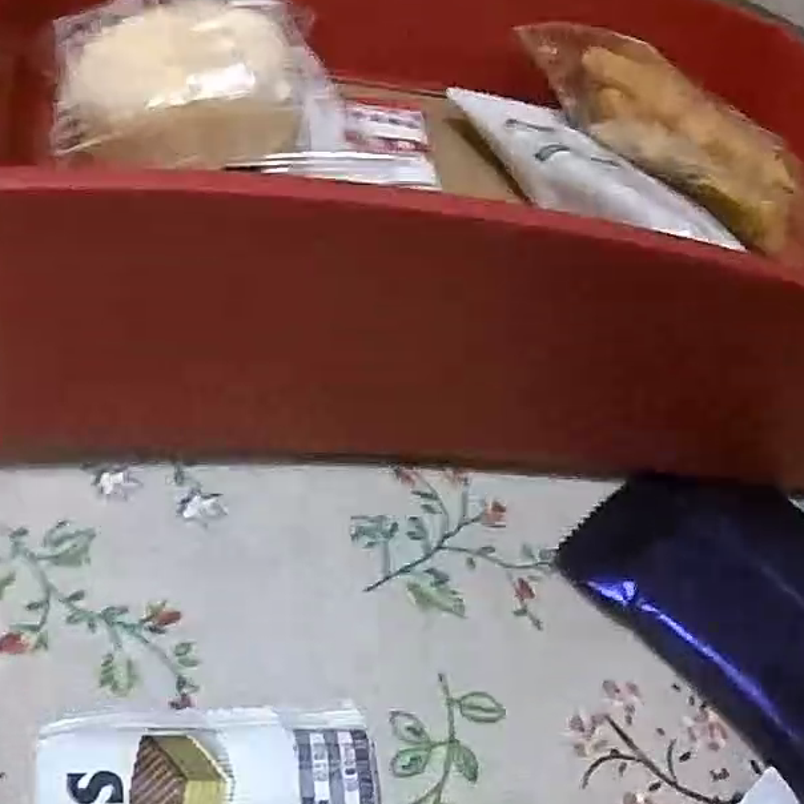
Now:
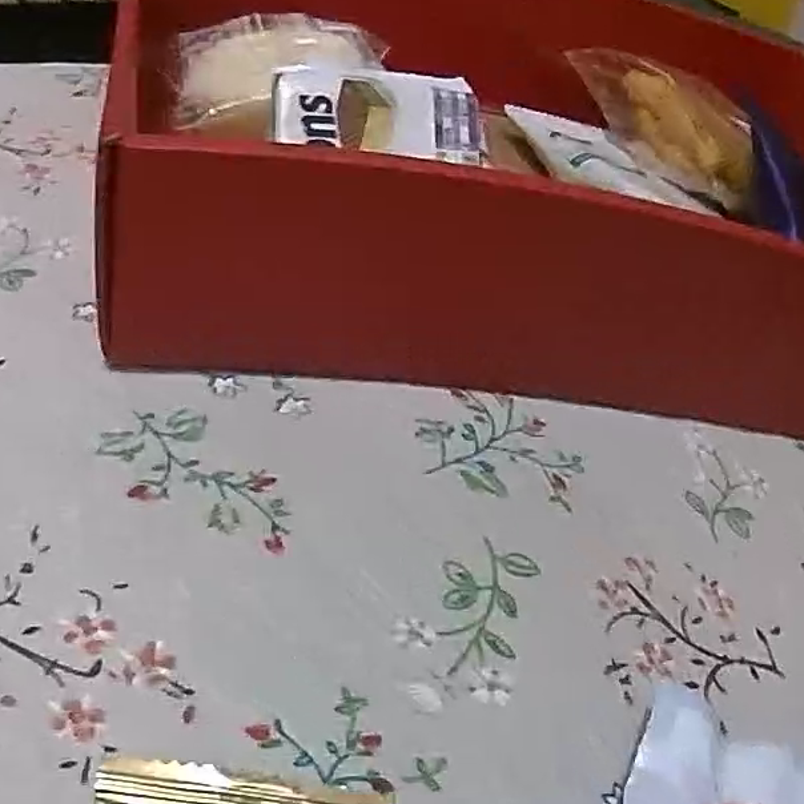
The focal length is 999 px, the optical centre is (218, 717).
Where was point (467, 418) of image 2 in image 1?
[414, 509]
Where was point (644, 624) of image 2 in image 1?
[626, 771]
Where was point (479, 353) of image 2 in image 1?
[427, 422]
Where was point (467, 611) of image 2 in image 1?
[419, 778]
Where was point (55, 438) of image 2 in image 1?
out of view
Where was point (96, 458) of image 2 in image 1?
out of view
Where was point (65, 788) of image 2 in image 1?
out of view
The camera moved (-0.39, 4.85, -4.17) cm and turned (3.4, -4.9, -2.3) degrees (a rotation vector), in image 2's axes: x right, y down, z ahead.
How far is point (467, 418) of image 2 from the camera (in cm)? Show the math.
In image 1: (414, 509)
Lens distortion: too large to triangulate
Estimated depth: about 25.1 cm
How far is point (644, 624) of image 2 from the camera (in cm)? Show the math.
In image 1: (626, 771)
Lens distortion: too large to triangulate
Estimated depth: about 22.8 cm
